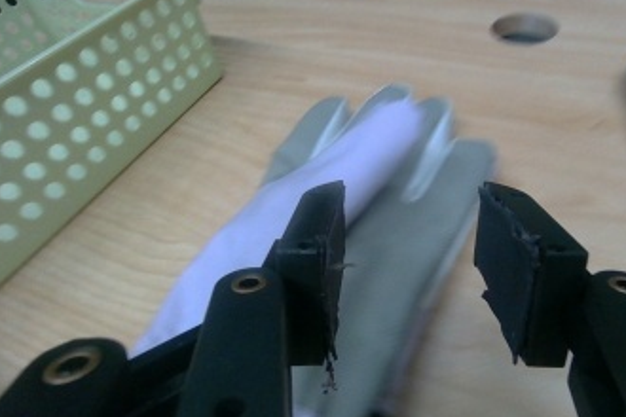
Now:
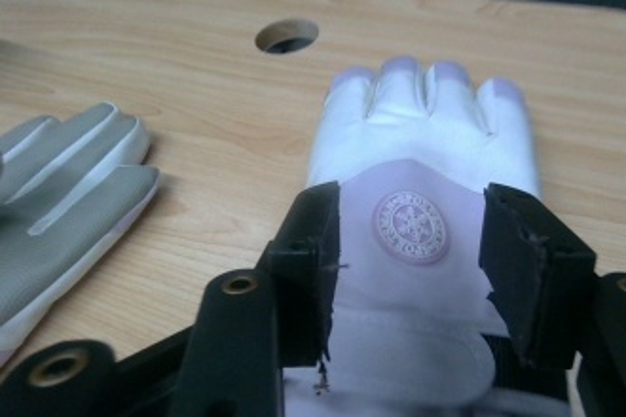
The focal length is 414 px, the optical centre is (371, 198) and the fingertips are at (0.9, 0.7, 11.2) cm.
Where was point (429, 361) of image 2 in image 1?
out of view
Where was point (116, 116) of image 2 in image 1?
[414, 98]
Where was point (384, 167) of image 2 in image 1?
out of view
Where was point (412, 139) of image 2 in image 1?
out of view
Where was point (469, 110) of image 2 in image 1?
out of view
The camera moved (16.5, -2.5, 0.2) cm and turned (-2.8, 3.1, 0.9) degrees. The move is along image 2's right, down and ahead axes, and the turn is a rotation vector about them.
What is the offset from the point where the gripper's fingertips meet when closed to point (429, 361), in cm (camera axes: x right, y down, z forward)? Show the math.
Same point in image 1: out of view, so can't triangulate
Estimated depth ≈ 11.9 cm
Right of the camera = (x - centre x) × depth / focal length = (429 - 371) × 11.9 / 414 = 1.7 cm
Down from the camera = (y - centre y) × depth / focal length = (361 - 198) × 11.9 / 414 = 4.7 cm
Offset = (right, down, depth) - fingertips = (1.7, 4.7, 11.9) - (0.9, 0.7, 11.2) = (0.8, 4.0, 0.7) cm
Would the fingertips close on that exact spot? no
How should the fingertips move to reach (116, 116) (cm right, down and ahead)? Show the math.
Same point in image 1: (414, 98)
Lens distortion: small
With the camera's turn undone = (414, 98) rotated by (2.8, -3.1, -0.9) degrees = (390, 76)
Parallax in x = 390 - 116 = 274 px
Pixels from centre = 390 - 371 = 19 px
Depth = (focal length × move right - pixels from centre × move ahead) / parallax = (414 × 16.5 - 19 × 0.2) / 274 = (6831 - 3.8) / 274 = 6827.2 / 274 = 24.9 cm
Right of the camera ≈ -15.5 cm
Down from the camera ≈ -5.0 cm
Offset = (right, down, depth) - fingertips = (-15.5, -5.0, 24.9) - (0.9, 0.7, 11.2) = (-16.4, -5.7, 13.7) cm
Would the fingertips close on that exact spot? no
